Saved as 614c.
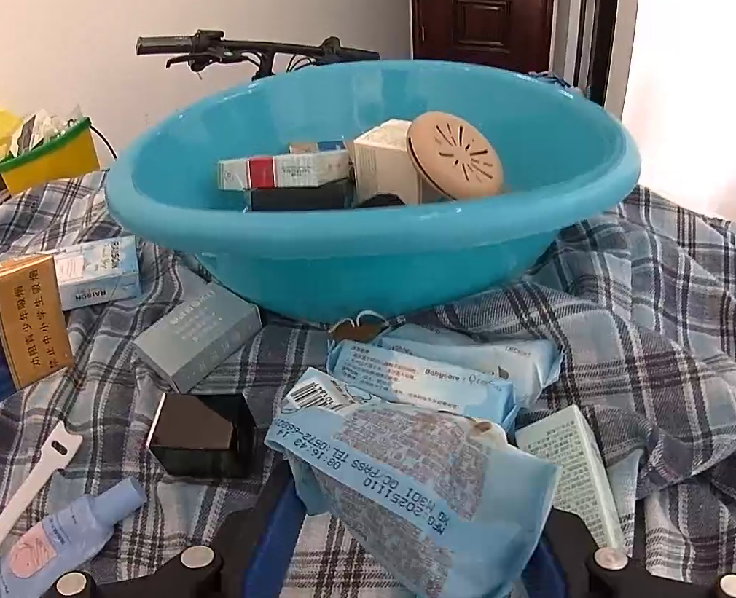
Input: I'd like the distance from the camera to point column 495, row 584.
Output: About 74 mm from the camera.
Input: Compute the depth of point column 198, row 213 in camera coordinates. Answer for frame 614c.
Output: It's roughly 173 mm from the lens.
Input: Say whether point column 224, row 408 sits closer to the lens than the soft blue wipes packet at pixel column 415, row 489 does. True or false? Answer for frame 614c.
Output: false
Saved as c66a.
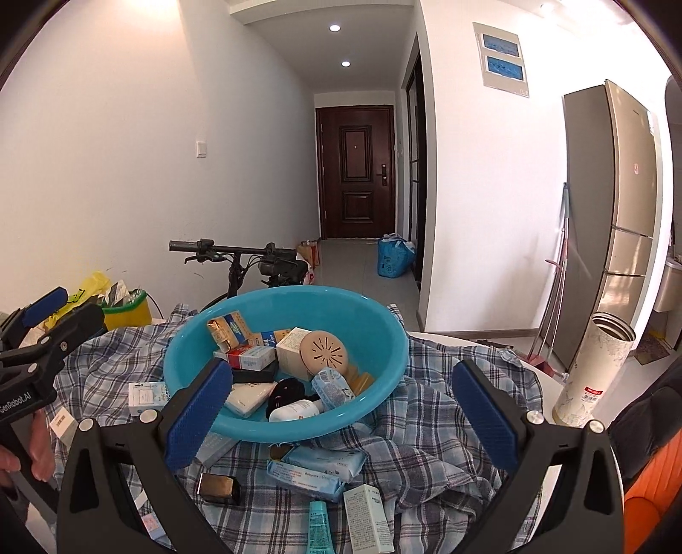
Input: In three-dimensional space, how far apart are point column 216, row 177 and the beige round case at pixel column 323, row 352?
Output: Estimated: 1415 mm.
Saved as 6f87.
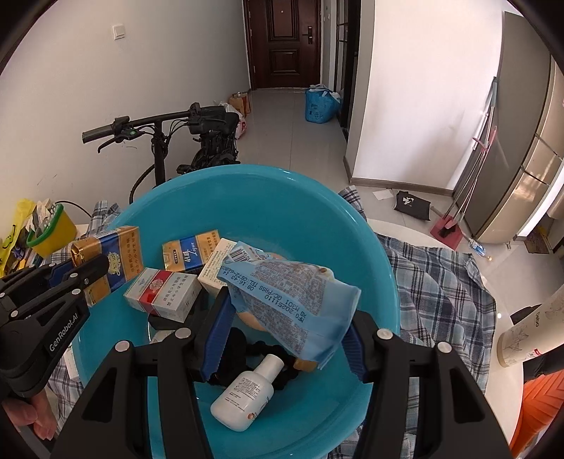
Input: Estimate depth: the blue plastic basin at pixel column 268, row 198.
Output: 275 mm.
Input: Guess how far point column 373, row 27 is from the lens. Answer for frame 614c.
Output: Maybe 2607 mm.
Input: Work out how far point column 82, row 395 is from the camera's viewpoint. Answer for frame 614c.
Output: Close to 225 mm.
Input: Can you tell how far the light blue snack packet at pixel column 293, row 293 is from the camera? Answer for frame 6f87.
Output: 93 mm.
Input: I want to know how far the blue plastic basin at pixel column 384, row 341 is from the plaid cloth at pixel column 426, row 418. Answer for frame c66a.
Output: 127 mm or so.
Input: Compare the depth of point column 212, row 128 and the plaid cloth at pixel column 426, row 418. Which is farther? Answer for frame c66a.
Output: Point column 212, row 128 sits farther back.
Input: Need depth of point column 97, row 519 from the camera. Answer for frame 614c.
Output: I'd estimate 154 mm.
